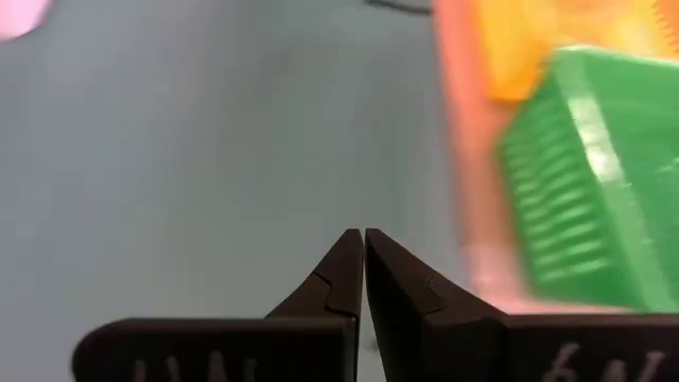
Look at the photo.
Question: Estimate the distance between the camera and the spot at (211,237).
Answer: 0.283 m

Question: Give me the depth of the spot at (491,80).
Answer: 0.216 m

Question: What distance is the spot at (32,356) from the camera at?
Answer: 0.228 m

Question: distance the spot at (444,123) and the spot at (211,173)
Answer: 0.251 m

